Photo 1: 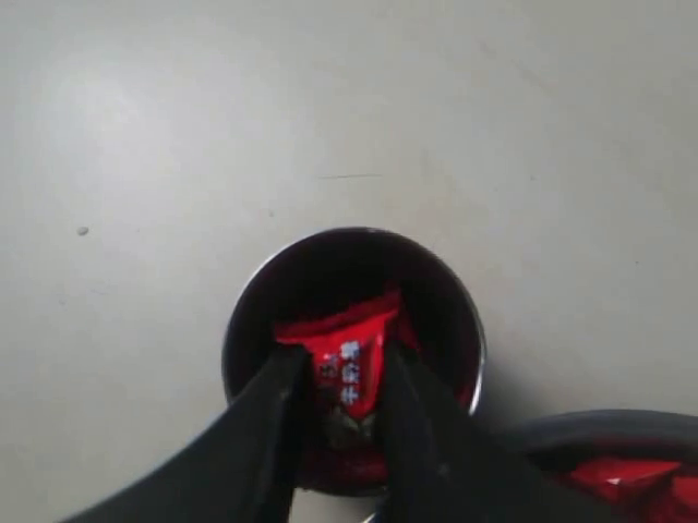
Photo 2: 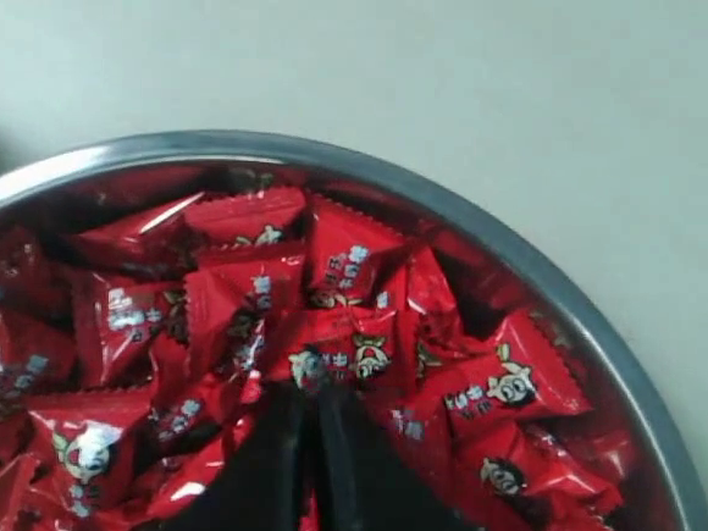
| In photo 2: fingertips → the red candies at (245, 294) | 4.7 centimeters. |
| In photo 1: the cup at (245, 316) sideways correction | Left: 2.7 centimeters. |
